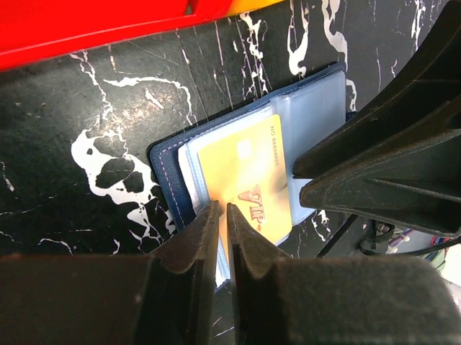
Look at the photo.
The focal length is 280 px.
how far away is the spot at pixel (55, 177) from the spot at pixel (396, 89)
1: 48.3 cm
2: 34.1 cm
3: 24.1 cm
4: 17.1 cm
4
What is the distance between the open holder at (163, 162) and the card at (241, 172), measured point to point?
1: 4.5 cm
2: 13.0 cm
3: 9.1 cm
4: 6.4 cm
1
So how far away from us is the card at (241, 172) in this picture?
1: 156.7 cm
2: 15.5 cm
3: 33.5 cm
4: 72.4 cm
2
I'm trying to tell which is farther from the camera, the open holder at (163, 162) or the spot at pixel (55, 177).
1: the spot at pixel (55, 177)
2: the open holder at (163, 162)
2
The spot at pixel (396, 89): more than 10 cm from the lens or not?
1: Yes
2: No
1
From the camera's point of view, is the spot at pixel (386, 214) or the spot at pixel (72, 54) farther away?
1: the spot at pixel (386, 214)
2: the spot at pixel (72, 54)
1
